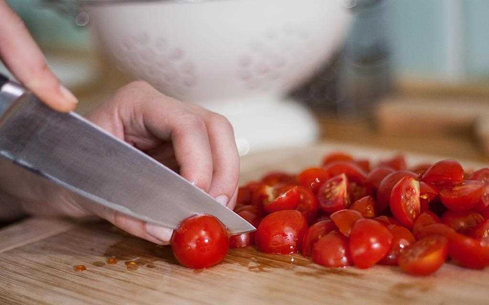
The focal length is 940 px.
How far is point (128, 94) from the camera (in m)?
0.50
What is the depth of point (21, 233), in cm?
51.9
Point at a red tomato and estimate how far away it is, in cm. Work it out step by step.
Position in the image: (200, 241)
Edges: (172, 250), (227, 232)
Size in pixels = √((227 - 172)² + (250 - 232)²) = 58 px
Real size ≈ 2.7 cm
Depth = focal length × real size / size in pixels = 940 × 2.7 / 58 = 43.8 cm
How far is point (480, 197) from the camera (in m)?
0.45
